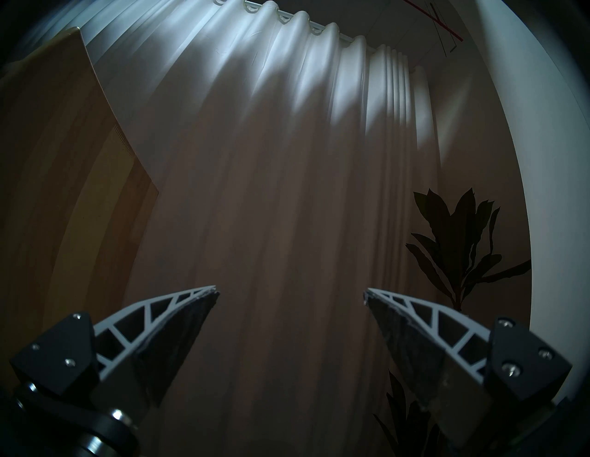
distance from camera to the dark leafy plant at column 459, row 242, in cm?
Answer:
75 centimeters.
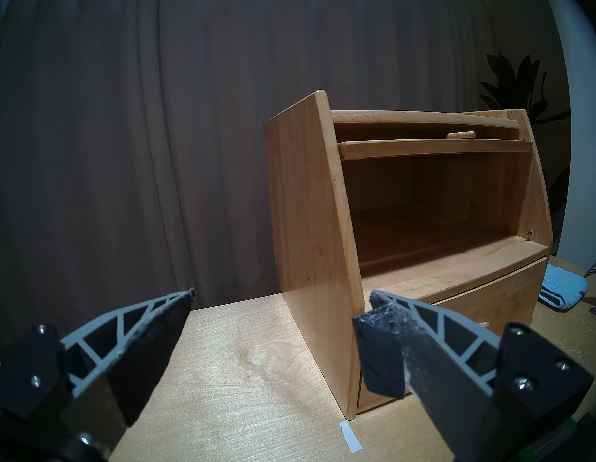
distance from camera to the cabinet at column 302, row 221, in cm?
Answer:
37 centimeters.
